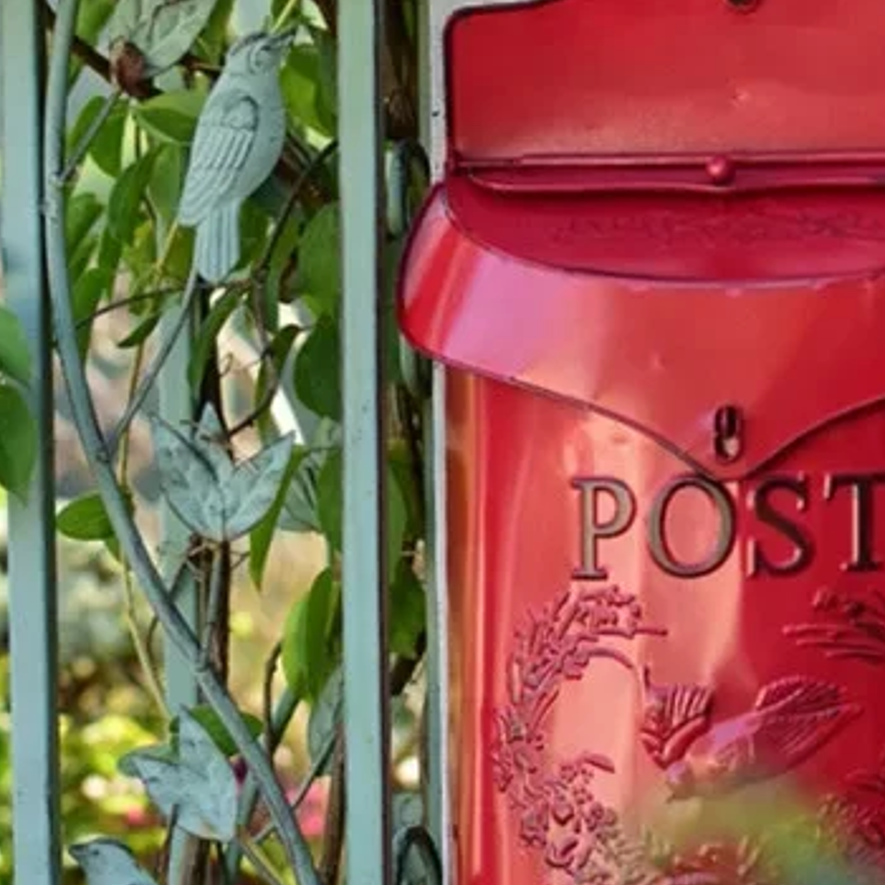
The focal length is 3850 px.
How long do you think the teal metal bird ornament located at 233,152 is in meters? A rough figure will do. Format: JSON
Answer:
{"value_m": 0.1}
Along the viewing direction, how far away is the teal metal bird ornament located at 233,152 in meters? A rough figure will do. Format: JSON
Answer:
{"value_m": 1.5}
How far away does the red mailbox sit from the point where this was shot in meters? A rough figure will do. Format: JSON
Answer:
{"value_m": 1.4}
